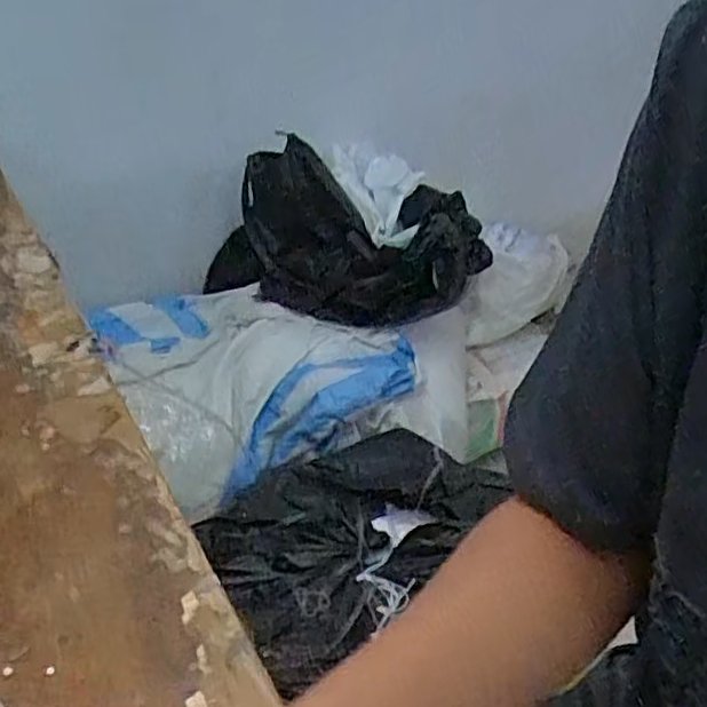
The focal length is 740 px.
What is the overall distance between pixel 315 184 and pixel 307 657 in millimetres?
836

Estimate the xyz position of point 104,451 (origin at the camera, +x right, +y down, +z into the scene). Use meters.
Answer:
(-0.172, 0.068, 0.508)

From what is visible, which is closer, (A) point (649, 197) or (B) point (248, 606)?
(A) point (649, 197)

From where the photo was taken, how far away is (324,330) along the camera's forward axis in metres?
1.21

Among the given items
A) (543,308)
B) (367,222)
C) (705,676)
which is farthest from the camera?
(543,308)

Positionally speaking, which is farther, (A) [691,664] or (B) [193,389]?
(B) [193,389]

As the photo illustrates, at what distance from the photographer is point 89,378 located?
1.861ft

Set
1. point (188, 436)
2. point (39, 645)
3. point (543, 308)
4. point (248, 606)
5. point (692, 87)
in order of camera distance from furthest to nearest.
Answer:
1. point (543, 308)
2. point (188, 436)
3. point (248, 606)
4. point (39, 645)
5. point (692, 87)

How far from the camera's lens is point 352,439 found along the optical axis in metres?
1.09

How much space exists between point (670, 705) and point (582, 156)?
1.54 meters

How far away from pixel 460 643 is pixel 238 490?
80.1cm

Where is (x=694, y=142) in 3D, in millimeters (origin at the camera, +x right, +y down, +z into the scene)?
(119, -73, 255)

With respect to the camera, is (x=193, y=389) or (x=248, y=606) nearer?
(x=248, y=606)

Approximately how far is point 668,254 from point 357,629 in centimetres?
67.5

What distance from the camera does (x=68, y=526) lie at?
1.488ft

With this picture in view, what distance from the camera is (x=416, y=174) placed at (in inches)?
56.42

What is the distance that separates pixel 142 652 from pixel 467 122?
124.8cm

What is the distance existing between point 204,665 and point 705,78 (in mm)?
344

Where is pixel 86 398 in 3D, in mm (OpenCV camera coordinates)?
(-200, 34, 552)

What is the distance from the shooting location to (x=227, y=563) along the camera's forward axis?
89.0cm

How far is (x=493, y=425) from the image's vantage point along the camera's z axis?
1.37m

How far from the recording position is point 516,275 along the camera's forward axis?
4.764ft

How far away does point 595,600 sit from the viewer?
0.34 m
